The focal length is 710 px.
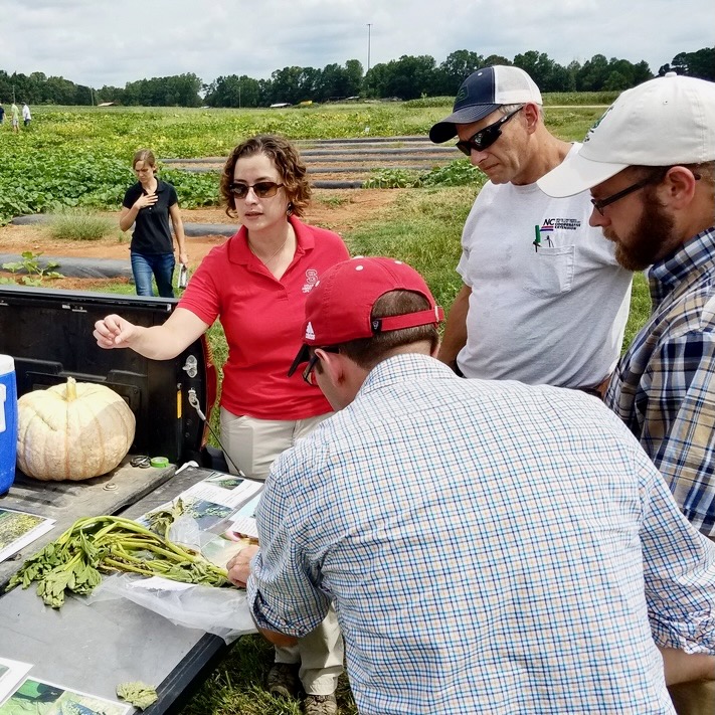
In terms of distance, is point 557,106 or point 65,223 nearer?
point 65,223

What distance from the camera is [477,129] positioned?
9.72 feet

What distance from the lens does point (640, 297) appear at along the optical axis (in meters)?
7.73

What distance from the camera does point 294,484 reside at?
135 cm

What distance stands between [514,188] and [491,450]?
2001 mm

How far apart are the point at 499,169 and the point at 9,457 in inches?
85.4

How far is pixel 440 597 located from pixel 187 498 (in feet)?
4.98

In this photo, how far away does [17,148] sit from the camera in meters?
25.8

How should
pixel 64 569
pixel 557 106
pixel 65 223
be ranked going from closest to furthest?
pixel 64 569 < pixel 65 223 < pixel 557 106

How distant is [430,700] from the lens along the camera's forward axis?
1.26 metres

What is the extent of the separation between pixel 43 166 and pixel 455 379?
21034 millimetres

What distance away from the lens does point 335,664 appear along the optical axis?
105 inches

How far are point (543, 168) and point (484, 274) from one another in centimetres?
49

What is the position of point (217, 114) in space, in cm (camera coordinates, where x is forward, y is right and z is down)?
(5128, -1008, -1754)

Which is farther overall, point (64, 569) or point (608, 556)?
point (64, 569)

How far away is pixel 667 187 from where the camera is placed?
1700 mm

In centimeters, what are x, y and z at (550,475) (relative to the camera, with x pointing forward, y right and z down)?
(126, 34, 21)

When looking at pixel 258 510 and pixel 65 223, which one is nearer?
pixel 258 510

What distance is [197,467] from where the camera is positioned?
9.21 feet

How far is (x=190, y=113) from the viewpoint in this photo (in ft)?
173

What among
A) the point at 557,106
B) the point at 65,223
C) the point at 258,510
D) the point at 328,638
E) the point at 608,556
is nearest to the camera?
the point at 608,556

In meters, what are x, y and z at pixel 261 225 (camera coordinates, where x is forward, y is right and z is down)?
(2.96, -0.40, -0.55)

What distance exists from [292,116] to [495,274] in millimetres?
41777
